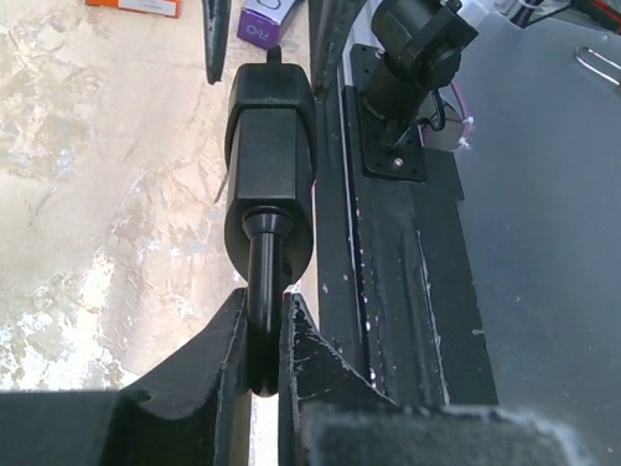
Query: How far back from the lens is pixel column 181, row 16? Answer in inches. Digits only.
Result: 21.2
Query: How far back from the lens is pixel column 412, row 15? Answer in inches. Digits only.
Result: 16.9
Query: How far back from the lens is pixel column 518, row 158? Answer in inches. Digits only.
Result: 22.6
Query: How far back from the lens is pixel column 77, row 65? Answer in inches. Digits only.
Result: 18.1
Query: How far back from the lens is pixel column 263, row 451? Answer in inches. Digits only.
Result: 13.3
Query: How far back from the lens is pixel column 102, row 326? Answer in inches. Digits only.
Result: 13.6
